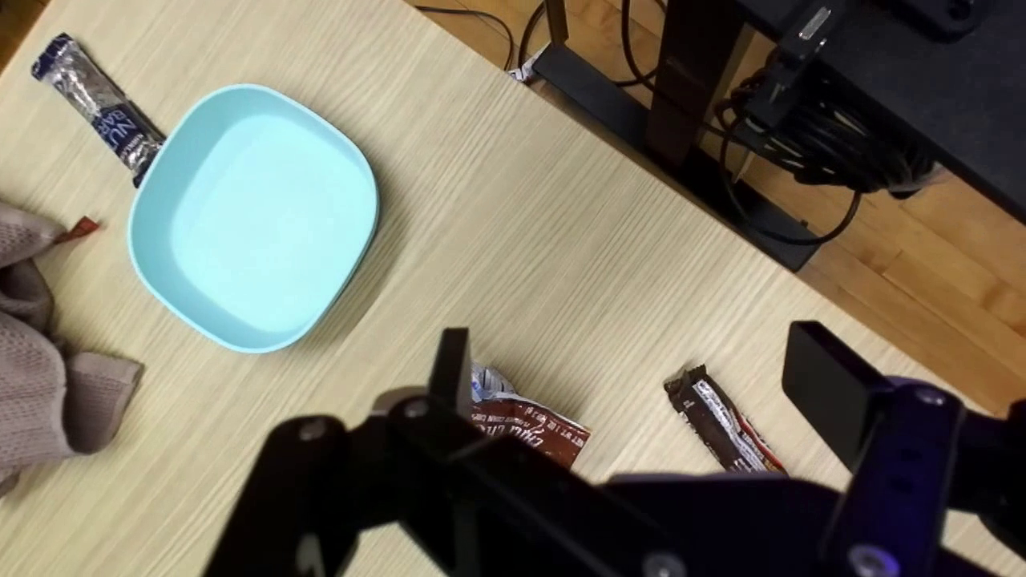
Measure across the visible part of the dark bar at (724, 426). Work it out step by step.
True span ≈ 3.3 cm
Edge pixels: (704, 443), (741, 414)
Apparent span = √((741 − 704)² + (443 − 414)²) = 47 px
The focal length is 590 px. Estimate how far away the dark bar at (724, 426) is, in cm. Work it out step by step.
Distance from the camera = focal length × true span ÷ apparent span = 590 × 3.3 ÷ 47 = 41.4 cm
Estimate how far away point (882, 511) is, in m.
0.080
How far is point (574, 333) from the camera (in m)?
0.434
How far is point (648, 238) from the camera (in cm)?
43.1
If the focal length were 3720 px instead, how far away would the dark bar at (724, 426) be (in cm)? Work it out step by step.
Distance from the camera = focal length × true span ÷ apparent span = 3720 × 3.3 ÷ 47 = 261.2 cm
